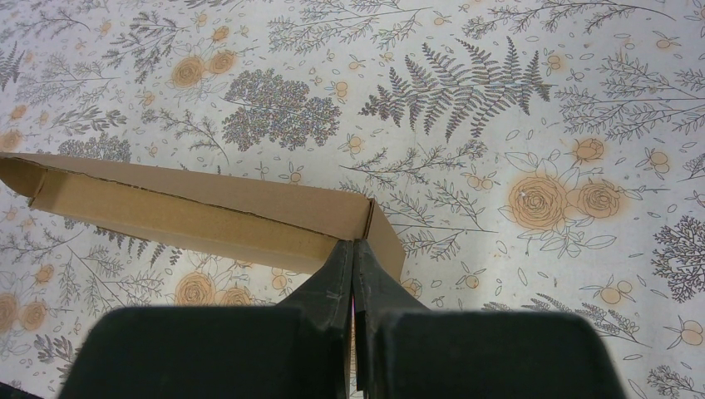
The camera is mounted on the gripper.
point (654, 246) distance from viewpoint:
24.2 cm
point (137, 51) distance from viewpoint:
41.5 cm
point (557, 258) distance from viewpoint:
25.4 cm
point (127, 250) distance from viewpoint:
33.9 cm
